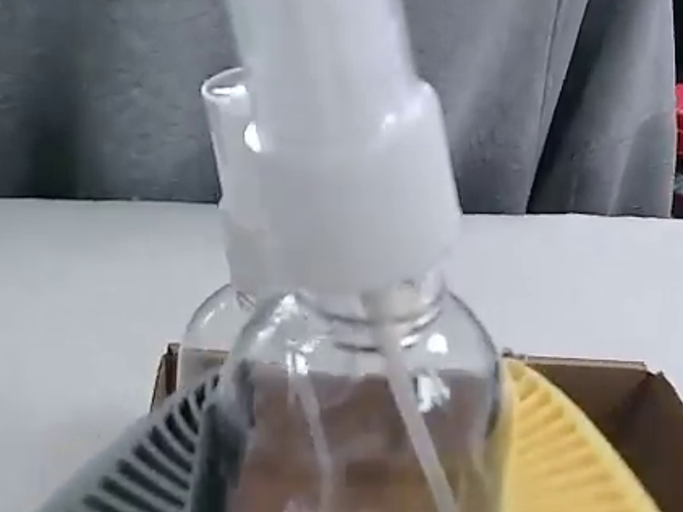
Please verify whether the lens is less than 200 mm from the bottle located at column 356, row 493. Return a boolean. true
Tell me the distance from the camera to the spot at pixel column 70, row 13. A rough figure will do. about 359 mm
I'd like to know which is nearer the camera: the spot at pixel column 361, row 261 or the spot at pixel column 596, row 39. the spot at pixel column 361, row 261
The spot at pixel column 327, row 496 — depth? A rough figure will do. about 102 mm
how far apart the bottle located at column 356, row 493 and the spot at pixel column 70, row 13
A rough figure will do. about 329 mm
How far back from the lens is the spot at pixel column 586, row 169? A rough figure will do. about 421 mm
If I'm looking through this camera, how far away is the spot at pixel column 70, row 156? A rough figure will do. about 403 mm
